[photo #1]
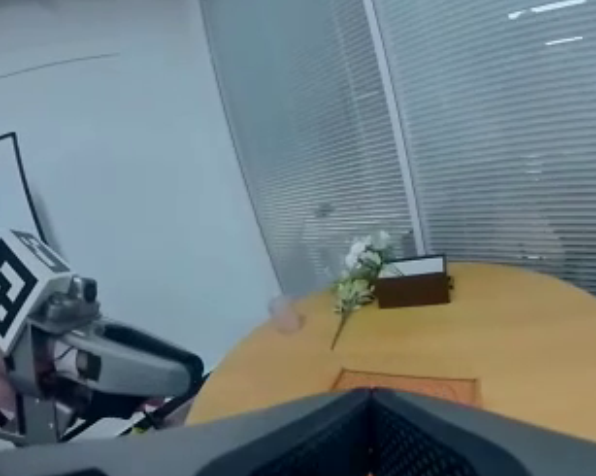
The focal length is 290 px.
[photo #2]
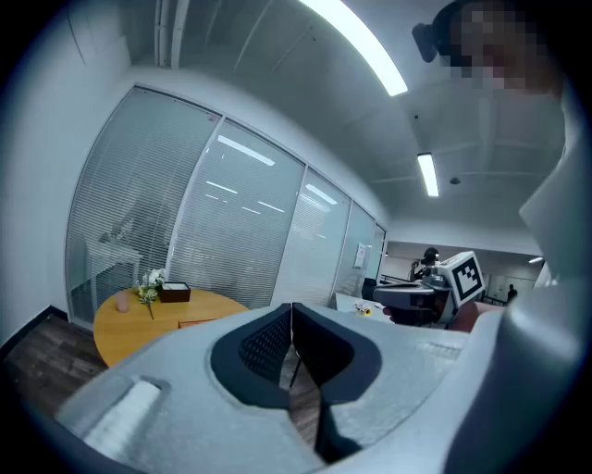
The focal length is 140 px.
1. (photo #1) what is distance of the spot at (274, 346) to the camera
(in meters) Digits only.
0.799
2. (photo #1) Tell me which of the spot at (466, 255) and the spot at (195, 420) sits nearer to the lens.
spot at (195, 420)
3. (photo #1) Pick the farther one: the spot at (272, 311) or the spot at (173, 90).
spot at (173, 90)
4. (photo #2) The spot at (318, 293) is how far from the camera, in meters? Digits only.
2.072
